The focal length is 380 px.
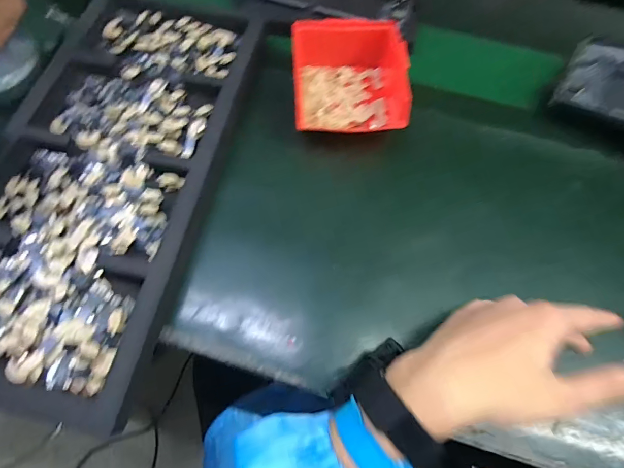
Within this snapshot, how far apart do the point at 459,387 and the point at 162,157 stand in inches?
13.59

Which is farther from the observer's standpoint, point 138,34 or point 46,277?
point 138,34

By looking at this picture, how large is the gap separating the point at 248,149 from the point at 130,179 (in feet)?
0.425

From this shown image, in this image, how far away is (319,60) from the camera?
0.484 m

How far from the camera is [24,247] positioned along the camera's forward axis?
349 millimetres

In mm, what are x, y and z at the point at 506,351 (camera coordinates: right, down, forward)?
(123, 74, 252)

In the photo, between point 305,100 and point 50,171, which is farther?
point 305,100

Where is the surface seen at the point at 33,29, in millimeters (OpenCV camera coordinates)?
(-368, -270, 485)

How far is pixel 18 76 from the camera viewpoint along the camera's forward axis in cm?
45.0

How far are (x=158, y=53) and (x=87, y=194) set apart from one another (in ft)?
0.674

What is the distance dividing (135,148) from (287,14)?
0.945ft

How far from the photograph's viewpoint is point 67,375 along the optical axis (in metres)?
0.314

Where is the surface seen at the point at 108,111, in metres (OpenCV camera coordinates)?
(-0.230, -0.139, 0.422)

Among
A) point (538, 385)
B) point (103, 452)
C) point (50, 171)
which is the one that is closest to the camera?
point (538, 385)

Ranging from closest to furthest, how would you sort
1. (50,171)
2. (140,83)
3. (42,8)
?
(50,171) < (140,83) < (42,8)

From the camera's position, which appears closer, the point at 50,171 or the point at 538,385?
the point at 538,385

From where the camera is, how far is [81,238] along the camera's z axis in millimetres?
358

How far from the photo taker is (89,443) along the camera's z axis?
93.4 cm

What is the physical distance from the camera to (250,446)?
253mm

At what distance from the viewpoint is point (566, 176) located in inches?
17.93

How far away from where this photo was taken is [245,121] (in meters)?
0.446

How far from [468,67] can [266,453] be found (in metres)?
0.718

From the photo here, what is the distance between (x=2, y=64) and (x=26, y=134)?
0.476 ft
